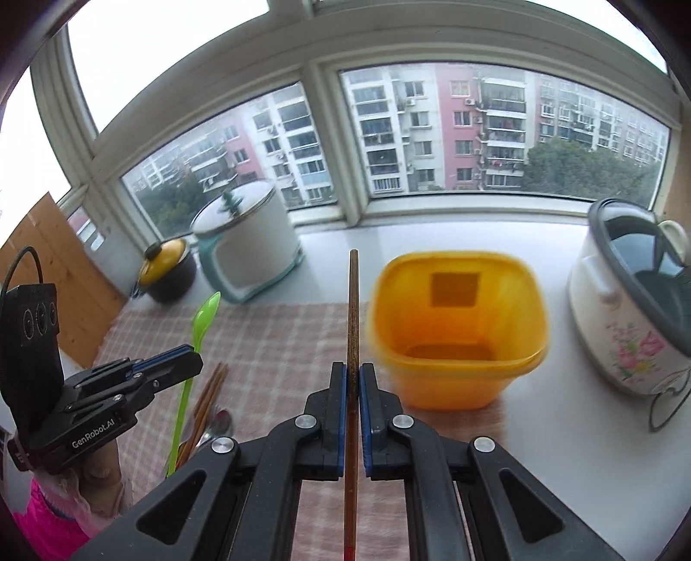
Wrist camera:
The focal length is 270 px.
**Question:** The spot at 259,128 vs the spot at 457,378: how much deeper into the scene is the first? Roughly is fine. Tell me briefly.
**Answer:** By about 27 centimeters.

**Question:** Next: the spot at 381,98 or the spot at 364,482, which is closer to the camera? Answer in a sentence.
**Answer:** The nearer one is the spot at 364,482.

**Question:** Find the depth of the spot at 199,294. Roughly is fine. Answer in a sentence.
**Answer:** It's roughly 52 centimeters from the lens.

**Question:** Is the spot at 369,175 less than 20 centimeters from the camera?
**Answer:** No

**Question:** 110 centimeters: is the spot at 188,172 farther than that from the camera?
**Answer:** No

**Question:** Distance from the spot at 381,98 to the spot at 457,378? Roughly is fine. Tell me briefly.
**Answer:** ~46 centimeters

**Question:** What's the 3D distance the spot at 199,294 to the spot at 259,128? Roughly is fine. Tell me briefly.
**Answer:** Estimated: 37 centimeters.

